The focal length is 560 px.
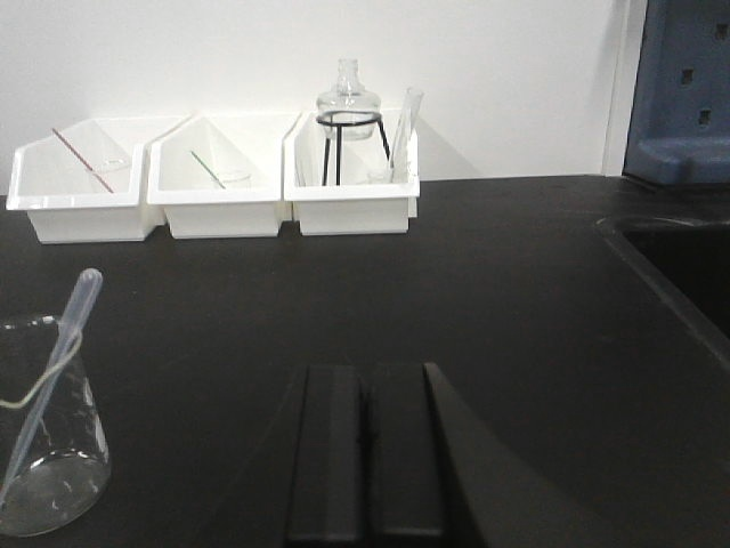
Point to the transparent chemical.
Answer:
[51,365]

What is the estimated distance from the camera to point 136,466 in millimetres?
344

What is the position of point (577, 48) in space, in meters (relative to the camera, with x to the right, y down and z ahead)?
(0.290, -0.282, 0.773)

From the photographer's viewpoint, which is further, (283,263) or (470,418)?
(283,263)

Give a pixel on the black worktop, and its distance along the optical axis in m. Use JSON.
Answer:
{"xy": [456, 297], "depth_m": 0.520}

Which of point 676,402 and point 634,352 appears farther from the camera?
point 634,352

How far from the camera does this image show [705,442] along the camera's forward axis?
0.342m

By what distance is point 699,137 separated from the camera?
0.792 m

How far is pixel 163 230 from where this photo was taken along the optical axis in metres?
0.710

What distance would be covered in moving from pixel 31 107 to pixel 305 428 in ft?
2.978

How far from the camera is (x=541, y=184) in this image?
0.817m

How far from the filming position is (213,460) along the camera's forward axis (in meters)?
0.345

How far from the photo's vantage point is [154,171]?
647mm

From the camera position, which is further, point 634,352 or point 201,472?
point 634,352

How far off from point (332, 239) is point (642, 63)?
486 mm

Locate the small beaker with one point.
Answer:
[46, 458]

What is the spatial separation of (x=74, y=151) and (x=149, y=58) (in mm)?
175

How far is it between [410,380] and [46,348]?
0.951ft

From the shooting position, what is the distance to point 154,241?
67.9 cm

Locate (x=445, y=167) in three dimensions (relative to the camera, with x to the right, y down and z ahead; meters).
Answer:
(0.121, -0.133, 0.849)
